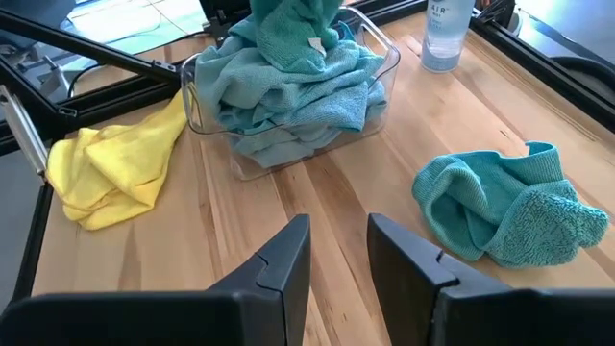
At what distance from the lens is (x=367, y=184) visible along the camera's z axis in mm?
390

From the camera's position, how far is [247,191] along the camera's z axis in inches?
16.16

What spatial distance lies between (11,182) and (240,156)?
14.97 inches

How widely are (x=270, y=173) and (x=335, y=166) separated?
0.089 metres

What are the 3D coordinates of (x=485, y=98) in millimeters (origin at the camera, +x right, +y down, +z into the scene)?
(248, -108, 443)

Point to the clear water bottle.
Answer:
(449, 35)

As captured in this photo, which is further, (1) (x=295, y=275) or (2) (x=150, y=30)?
(2) (x=150, y=30)

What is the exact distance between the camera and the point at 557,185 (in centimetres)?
27.6

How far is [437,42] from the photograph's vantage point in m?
0.451

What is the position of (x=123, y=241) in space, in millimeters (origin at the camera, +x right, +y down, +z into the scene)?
(-241, 87, 394)

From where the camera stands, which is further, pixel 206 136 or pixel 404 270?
pixel 206 136

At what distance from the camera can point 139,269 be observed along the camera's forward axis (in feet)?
1.206

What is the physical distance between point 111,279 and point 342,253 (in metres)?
0.274

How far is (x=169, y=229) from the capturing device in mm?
395

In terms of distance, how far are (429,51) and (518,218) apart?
30.0 cm

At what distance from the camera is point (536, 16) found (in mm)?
1932

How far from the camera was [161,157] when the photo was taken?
0.446 metres

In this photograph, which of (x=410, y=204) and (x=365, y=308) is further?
(x=410, y=204)
